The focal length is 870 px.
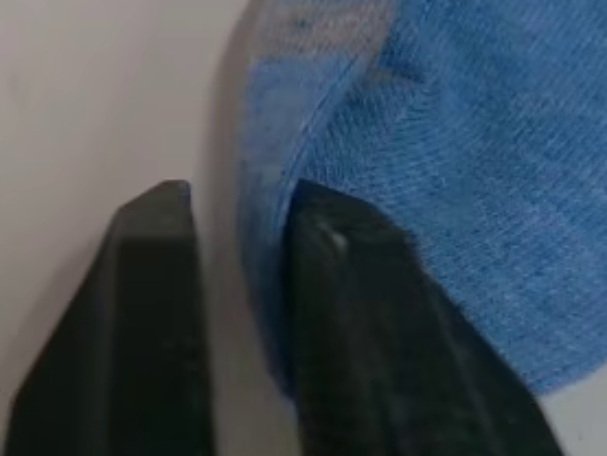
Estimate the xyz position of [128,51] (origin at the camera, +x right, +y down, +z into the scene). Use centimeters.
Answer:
(-2.2, -2.2, 10.7)

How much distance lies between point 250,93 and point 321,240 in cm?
3.0

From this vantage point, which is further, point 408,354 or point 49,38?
point 49,38

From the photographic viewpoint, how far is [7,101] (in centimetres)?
10.1

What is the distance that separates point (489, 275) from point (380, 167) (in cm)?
1.7

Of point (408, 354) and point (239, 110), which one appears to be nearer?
point (408, 354)

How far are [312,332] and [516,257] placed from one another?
0.115 ft

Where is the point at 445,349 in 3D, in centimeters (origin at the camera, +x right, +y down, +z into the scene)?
(1.1, 0.9, 7.2)

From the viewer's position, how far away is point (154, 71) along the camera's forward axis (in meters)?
0.11

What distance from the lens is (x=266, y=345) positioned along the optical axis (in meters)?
0.09

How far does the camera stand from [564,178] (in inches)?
4.24

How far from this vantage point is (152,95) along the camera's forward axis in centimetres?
10.6

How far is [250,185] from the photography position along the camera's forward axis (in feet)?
0.32

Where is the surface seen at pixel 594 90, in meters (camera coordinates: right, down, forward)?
(0.036, -0.017, 0.113)

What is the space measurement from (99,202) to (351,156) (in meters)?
0.03

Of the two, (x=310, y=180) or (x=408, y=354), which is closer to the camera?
(x=408, y=354)

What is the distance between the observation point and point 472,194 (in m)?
0.11

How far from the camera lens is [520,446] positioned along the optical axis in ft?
0.22

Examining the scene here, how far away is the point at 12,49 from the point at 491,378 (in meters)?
0.07

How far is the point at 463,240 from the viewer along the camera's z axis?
10.4 centimetres

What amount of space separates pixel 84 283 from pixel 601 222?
6.2 cm
